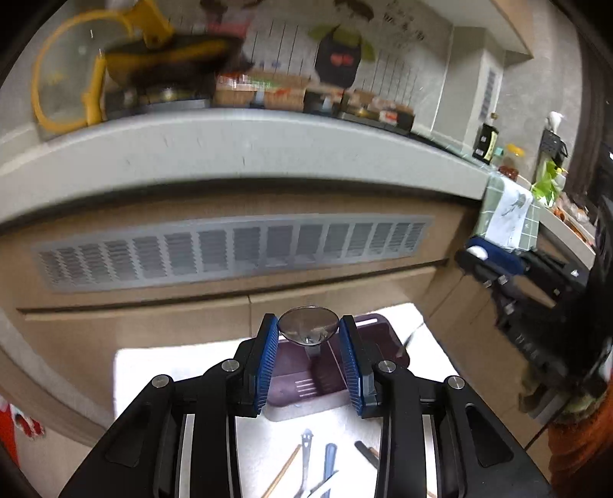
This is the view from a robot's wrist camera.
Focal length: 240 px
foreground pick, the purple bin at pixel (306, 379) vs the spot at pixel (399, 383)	the spot at pixel (399, 383)
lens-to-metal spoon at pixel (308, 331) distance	0.140 metres
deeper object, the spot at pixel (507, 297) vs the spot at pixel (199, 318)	the spot at pixel (199, 318)
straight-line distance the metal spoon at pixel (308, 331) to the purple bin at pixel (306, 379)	0.235 metres
